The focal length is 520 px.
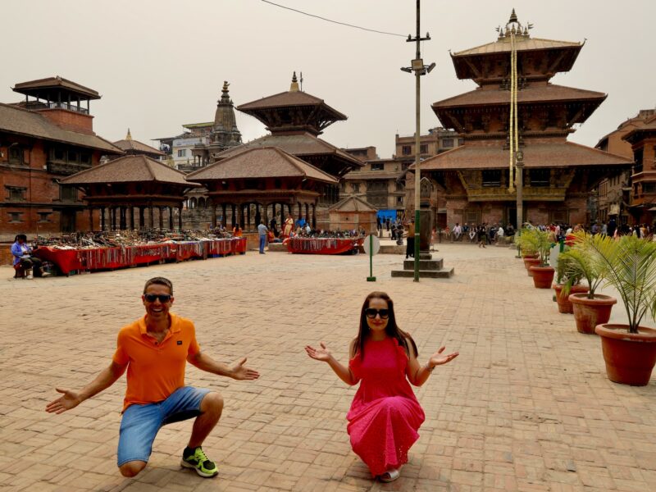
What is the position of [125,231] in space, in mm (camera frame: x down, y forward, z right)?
(-672, 24156, -9462)

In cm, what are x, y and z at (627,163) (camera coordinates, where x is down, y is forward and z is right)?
(-531, 3325, 1931)

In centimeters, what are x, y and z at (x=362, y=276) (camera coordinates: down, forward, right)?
(98, 1641, 108)

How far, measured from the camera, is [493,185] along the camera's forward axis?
123 ft

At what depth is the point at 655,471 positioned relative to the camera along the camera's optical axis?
12.4 ft

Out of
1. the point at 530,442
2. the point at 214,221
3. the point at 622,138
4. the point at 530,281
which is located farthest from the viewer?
the point at 622,138

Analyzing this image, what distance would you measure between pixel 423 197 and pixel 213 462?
31054mm

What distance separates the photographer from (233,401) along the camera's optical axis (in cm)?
541

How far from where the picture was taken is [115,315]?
32.9 feet

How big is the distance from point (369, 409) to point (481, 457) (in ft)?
3.54

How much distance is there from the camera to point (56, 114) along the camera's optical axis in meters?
42.0

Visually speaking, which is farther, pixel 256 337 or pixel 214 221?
pixel 214 221

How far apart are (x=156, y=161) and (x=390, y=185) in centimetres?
3865

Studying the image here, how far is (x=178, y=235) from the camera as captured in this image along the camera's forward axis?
78.9ft

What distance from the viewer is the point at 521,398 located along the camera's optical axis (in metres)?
5.39

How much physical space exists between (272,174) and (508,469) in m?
29.1

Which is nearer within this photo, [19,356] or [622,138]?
[19,356]

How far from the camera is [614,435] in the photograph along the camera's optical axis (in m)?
4.45

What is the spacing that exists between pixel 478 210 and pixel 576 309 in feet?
103

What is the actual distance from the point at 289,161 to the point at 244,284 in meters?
19.5

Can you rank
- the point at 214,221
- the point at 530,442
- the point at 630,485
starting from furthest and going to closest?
1. the point at 214,221
2. the point at 530,442
3. the point at 630,485

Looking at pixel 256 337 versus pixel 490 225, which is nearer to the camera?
pixel 256 337

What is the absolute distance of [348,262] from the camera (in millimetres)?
21656
